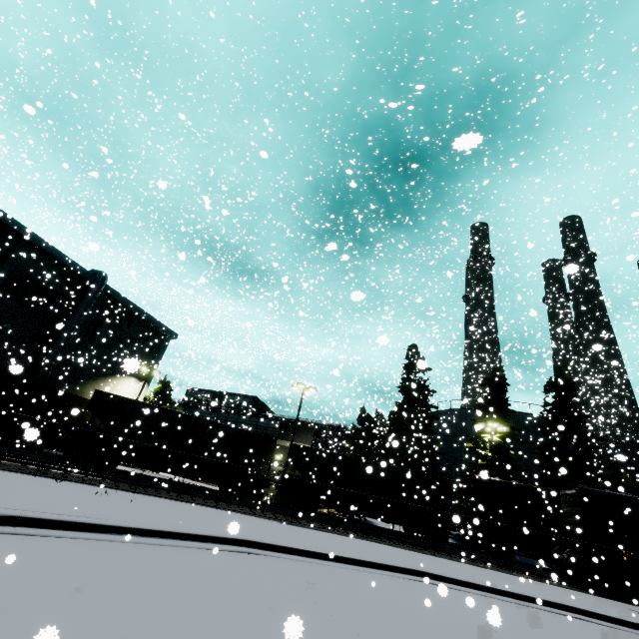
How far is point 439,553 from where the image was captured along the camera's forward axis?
1731cm

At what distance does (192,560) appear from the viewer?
7348 millimetres

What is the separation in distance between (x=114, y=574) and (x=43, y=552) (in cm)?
147

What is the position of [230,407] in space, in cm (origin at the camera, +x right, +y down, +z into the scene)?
(-1127, 1115, 4031)

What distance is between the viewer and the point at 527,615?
967 centimetres

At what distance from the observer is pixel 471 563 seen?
17.4m

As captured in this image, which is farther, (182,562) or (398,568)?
(398,568)

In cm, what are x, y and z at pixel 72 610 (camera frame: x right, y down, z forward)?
(-320, 377, 414)

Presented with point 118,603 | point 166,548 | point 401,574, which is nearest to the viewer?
point 118,603

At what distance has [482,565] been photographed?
17422 millimetres

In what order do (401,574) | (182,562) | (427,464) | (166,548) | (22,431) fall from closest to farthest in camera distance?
(182,562) < (166,548) < (401,574) < (22,431) < (427,464)

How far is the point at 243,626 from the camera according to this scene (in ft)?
15.7

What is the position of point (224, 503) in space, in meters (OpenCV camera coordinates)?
(-5.42, 10.48, 18.17)

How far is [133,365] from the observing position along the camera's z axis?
349cm

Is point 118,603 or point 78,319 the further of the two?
point 78,319

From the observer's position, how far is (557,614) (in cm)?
1077

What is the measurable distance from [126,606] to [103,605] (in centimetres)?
30

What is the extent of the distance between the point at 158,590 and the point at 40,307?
1281 inches

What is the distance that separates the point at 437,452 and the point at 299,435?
1506 cm

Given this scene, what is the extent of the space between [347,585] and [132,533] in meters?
5.65

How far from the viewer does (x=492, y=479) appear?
23.0 m

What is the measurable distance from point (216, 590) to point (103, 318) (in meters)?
35.1

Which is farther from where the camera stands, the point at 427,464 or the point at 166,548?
the point at 427,464
